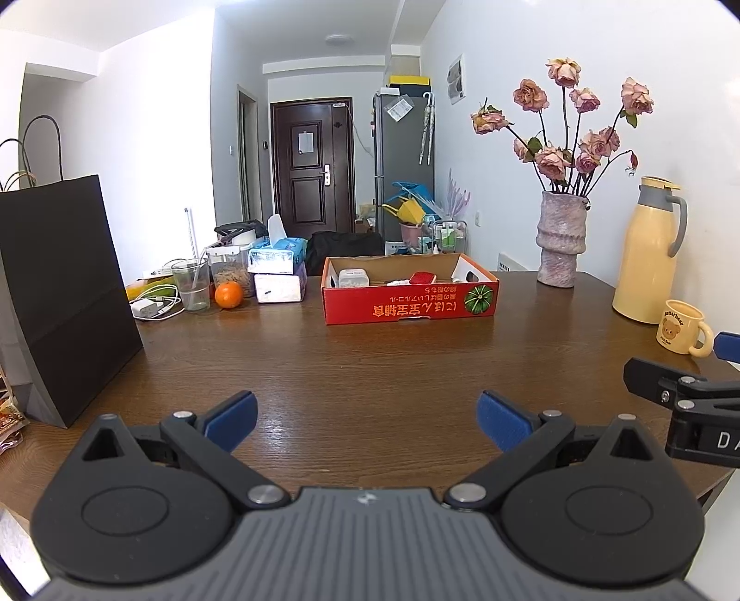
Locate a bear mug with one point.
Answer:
(682,326)

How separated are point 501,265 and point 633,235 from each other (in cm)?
122.1

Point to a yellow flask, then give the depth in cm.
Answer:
(648, 250), 54.3 cm

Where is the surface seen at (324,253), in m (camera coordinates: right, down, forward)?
(-0.268, -0.340, 2.089)

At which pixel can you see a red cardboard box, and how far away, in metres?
(410, 308), 0.628 metres

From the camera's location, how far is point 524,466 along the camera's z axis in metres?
0.067

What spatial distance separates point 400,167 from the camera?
3.136 meters

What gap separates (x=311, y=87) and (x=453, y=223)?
3.502m

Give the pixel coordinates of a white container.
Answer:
[354, 278]

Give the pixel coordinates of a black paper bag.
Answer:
(65,301)

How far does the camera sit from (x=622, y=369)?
443 mm

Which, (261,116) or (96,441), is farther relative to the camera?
(261,116)

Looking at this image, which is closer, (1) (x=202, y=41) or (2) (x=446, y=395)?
(2) (x=446, y=395)

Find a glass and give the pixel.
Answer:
(191, 285)

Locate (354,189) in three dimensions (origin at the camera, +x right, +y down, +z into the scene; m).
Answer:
(-0.200, -1.723, 4.813)

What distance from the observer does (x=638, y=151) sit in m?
0.669

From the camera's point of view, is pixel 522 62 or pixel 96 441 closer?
pixel 96 441

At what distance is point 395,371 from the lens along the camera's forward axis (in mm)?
487

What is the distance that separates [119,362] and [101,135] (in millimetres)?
3345

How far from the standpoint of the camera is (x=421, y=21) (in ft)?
8.071

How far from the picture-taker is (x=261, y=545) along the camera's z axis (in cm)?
4.4

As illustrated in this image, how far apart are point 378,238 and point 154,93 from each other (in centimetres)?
251.7

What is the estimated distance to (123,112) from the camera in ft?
7.353
